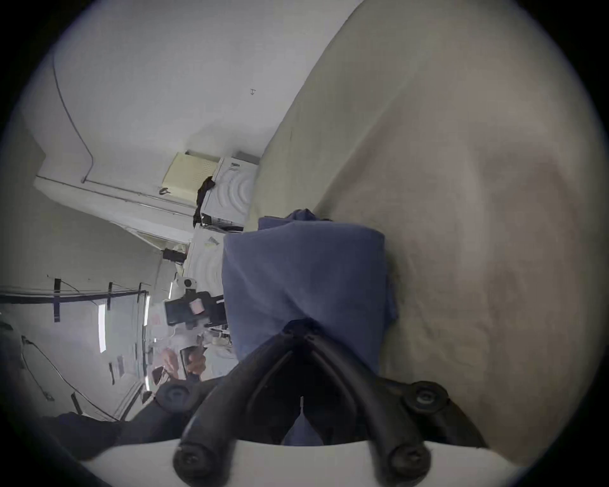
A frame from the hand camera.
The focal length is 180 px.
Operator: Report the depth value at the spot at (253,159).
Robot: 152.8 centimetres.
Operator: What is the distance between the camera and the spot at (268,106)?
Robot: 95.4 centimetres.
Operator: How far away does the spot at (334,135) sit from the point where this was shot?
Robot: 17.5 centimetres.
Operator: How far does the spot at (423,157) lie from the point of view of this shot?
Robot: 7.5 centimetres.
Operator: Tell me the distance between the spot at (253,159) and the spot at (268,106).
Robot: 63.4 centimetres.
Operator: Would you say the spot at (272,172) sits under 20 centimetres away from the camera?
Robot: No.
